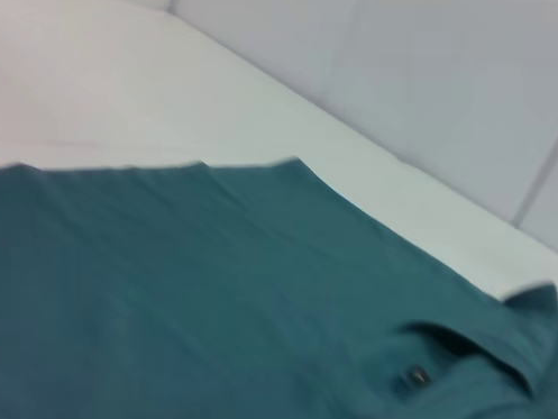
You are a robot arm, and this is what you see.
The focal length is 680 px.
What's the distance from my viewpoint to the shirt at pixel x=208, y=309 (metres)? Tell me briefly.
About 0.425 m.

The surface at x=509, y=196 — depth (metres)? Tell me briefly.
0.982 m.

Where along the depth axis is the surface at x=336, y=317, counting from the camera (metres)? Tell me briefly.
0.483 m.

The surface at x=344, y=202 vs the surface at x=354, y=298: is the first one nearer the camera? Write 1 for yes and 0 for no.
0

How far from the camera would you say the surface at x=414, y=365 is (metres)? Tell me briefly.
The camera is 0.464 m from the surface at x=414, y=365.

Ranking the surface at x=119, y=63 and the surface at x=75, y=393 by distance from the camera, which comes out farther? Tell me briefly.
Farther: the surface at x=119, y=63

